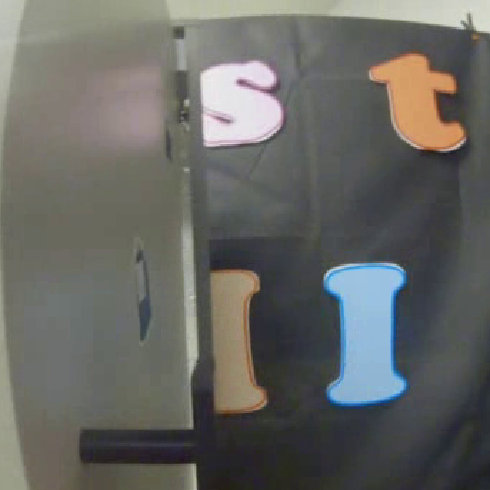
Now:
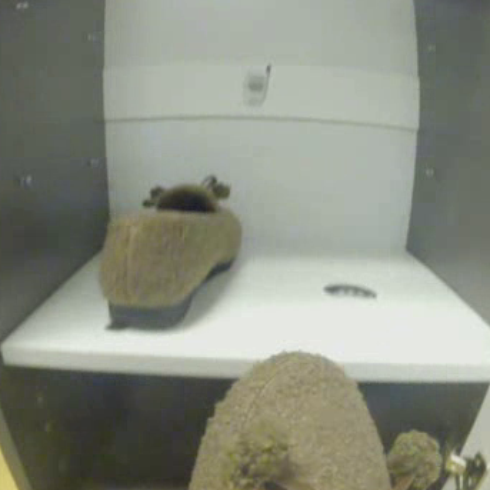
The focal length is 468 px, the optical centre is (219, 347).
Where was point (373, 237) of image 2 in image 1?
hidden
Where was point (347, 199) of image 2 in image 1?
hidden
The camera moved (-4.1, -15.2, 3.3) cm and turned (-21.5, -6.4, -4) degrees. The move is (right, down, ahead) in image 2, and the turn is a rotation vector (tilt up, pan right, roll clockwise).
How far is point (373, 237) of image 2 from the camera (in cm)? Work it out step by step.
Same point in image 1: hidden, so can't triangulate
Depth by eye ≈ 50.3 cm
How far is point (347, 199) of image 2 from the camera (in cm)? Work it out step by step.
Same point in image 1: hidden, so can't triangulate
Depth by eye ≈ 48.3 cm
